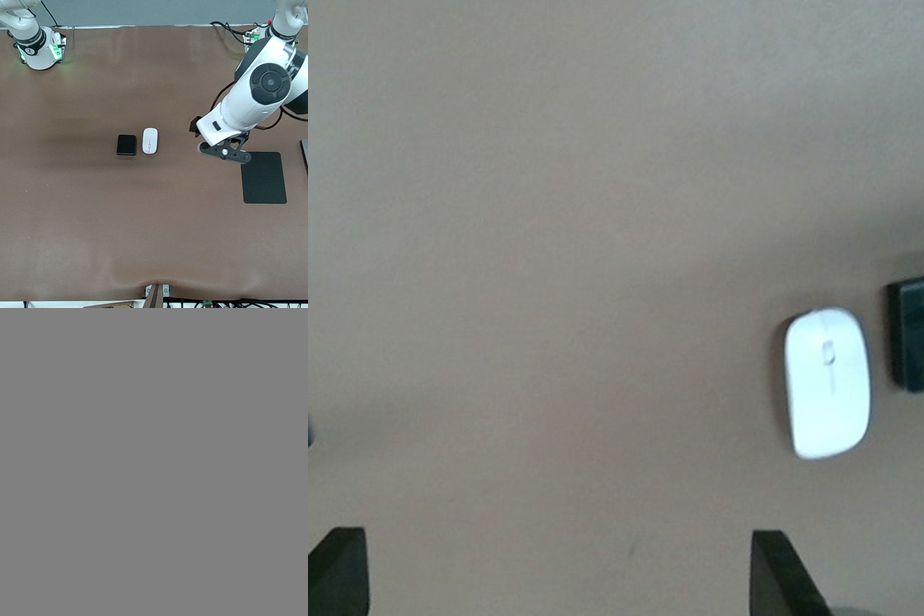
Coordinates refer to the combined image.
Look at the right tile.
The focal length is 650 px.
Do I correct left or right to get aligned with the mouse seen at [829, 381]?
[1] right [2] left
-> [1]
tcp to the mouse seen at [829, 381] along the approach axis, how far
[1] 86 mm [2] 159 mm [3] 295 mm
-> [3]
